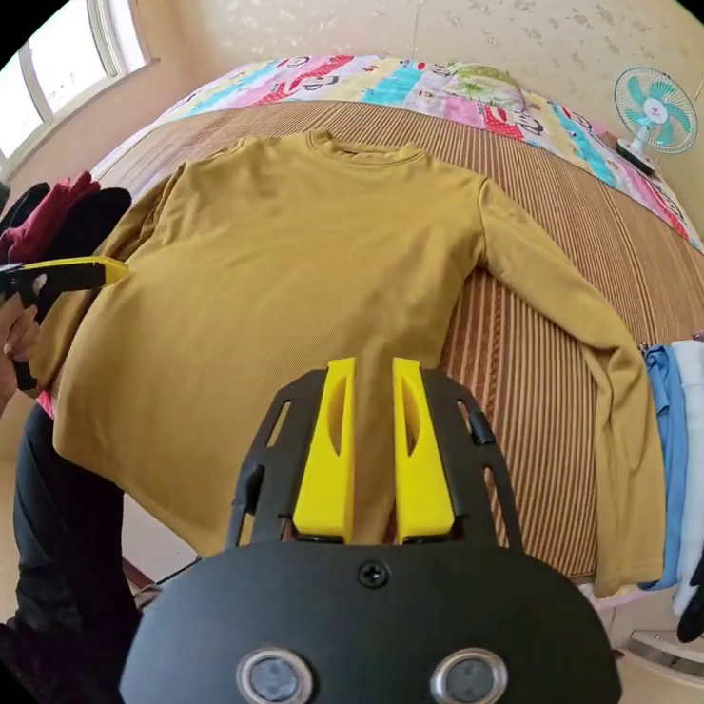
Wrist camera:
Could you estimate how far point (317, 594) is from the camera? 0.038 meters from the camera.
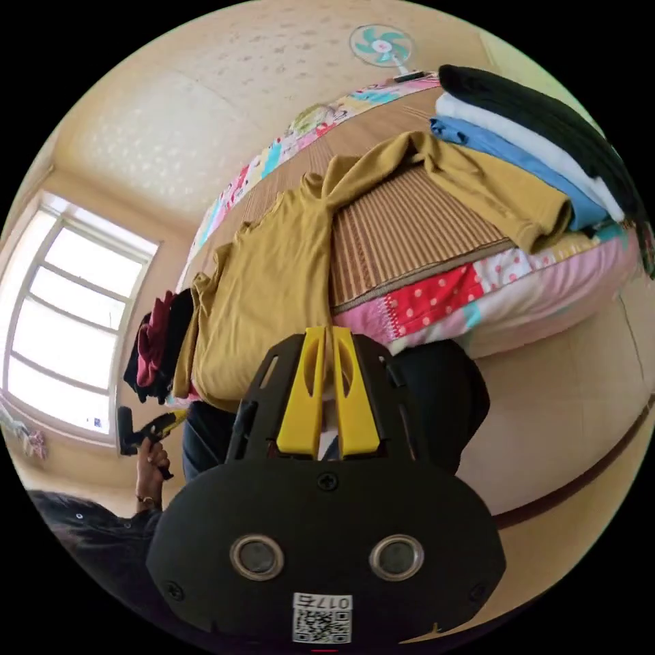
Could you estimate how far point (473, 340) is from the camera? 0.261 meters from the camera.
